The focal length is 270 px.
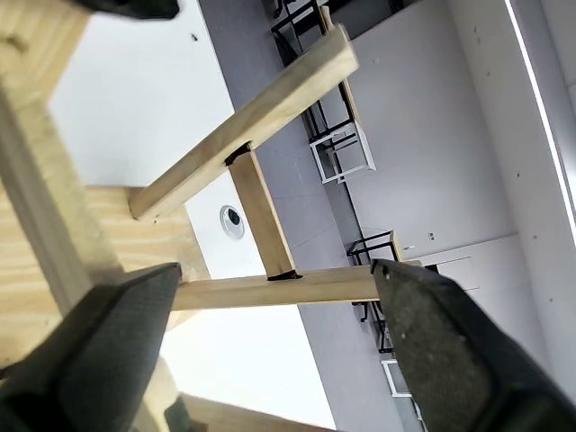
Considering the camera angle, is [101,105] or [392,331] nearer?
[392,331]

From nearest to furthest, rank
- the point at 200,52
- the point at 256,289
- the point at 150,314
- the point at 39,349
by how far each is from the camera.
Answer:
the point at 39,349 → the point at 150,314 → the point at 256,289 → the point at 200,52

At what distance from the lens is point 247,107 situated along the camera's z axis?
0.167 metres

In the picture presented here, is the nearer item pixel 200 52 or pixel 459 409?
pixel 459 409

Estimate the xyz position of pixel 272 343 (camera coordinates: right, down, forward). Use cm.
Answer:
(-1.6, 14.7, 38.5)

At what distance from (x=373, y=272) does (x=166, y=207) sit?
206 mm

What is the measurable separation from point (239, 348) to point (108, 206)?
0.209 metres

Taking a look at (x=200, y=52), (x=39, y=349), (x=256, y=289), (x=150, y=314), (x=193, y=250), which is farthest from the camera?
(x=200, y=52)

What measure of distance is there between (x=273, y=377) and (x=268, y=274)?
0.237 metres

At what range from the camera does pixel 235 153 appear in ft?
0.621

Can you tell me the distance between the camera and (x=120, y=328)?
0.066m

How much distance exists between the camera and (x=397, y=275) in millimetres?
83

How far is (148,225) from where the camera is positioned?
0.259 metres

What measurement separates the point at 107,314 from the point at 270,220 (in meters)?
0.133

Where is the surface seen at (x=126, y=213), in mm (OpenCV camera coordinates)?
(-140, -23, 244)

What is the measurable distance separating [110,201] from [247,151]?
138 millimetres

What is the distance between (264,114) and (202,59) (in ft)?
1.145

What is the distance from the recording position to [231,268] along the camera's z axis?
34.7 centimetres

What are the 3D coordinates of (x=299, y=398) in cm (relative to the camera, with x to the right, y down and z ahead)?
(2.3, 23.8, 40.8)

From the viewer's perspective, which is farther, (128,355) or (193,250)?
(193,250)

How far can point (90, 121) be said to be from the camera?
0.243m

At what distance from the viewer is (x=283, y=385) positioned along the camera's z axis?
38.3 centimetres

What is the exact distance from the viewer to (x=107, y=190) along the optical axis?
237mm
